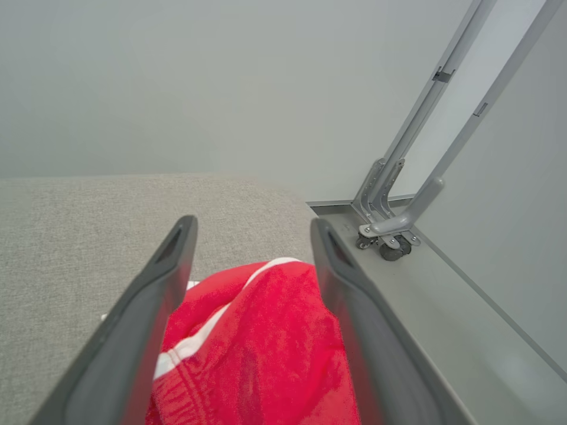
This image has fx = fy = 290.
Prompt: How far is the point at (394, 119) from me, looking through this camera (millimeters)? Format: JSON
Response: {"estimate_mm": 785}

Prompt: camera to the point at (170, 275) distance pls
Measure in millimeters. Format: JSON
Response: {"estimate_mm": 78}

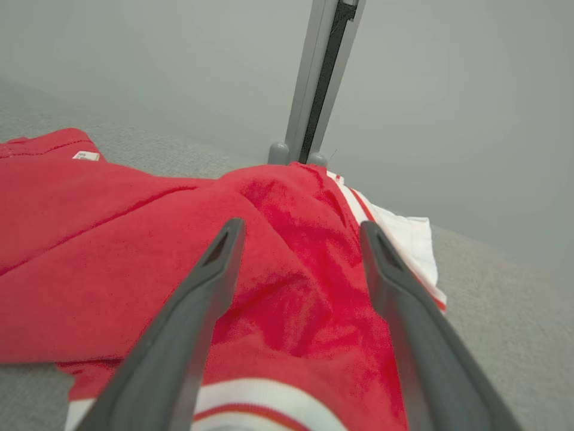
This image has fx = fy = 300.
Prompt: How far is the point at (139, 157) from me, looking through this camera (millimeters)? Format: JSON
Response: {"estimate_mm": 305}

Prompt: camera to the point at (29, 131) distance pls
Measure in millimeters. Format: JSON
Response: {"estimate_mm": 301}

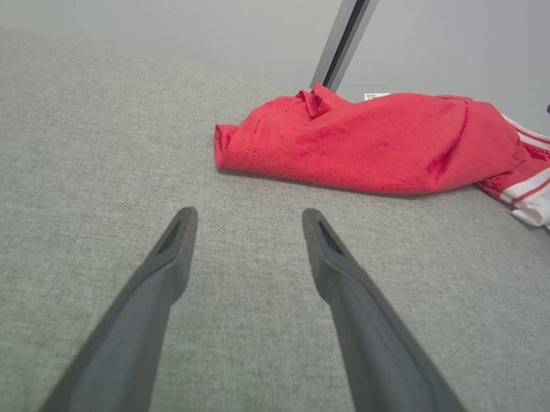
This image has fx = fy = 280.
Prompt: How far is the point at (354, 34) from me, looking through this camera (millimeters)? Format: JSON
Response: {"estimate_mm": 605}

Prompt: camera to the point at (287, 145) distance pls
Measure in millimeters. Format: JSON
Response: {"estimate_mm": 184}

